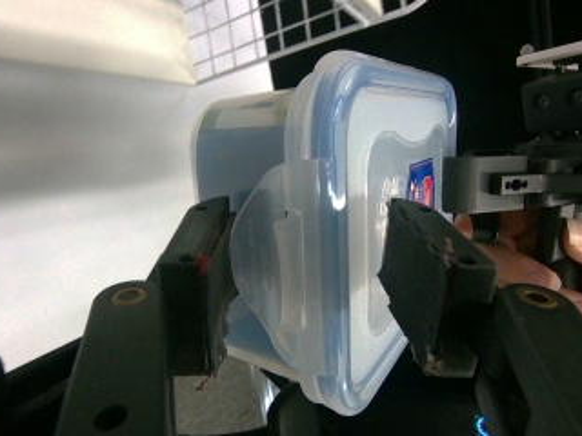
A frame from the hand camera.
Q: Estimate depth: the container at (368, 153). A rough figure will do.
A: 11 centimeters
Q: the depth at the spot at (306, 376)? A rough figure will do.
A: 10 centimeters
Q: How far from the camera would you say the spot at (180, 62) is? A rough figure will do.
A: 37 centimeters
